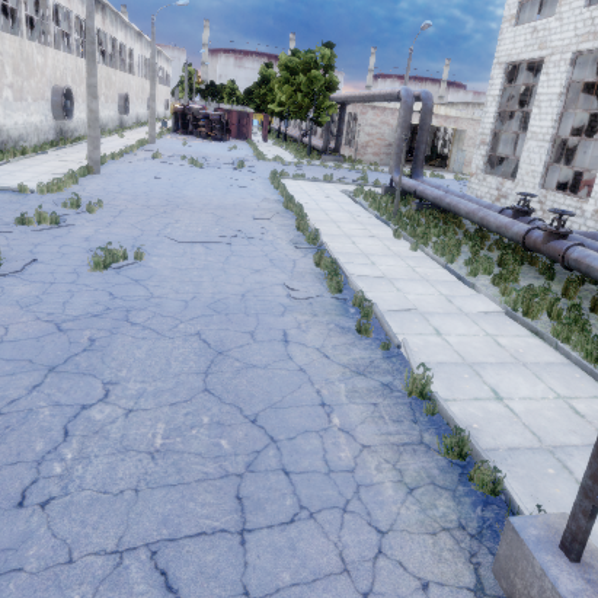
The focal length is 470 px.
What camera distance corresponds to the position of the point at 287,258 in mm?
11816

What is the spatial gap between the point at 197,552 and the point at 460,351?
5.38 meters

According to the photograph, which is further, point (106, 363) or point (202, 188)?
point (202, 188)

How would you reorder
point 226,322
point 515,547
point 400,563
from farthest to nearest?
point 226,322 → point 400,563 → point 515,547

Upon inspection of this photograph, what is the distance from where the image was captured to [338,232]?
15066mm

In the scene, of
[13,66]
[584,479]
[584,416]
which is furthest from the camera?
[13,66]

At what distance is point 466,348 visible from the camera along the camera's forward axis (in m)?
7.99

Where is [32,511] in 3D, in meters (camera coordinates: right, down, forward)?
(-2.26, 1.80, 4.28)

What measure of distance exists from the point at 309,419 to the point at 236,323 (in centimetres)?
276

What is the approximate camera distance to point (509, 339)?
8.50 metres

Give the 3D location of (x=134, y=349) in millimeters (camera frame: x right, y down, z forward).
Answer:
(-2344, 708, 6931)

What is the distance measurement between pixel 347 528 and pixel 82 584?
2.14 meters

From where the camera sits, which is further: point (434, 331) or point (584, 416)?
point (434, 331)

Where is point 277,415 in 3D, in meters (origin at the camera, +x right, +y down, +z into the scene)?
(-0.24, 1.39, 5.80)

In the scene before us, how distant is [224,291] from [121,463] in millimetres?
4804

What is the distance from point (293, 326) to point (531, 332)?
4.70m

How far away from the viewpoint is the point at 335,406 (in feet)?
19.9

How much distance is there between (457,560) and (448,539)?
22cm

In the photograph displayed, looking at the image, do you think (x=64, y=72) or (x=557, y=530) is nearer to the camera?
(x=557, y=530)

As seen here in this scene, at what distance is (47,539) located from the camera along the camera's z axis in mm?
4046

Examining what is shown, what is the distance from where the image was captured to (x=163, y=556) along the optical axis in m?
3.98

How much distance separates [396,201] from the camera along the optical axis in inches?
671

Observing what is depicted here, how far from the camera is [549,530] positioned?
12.3 ft
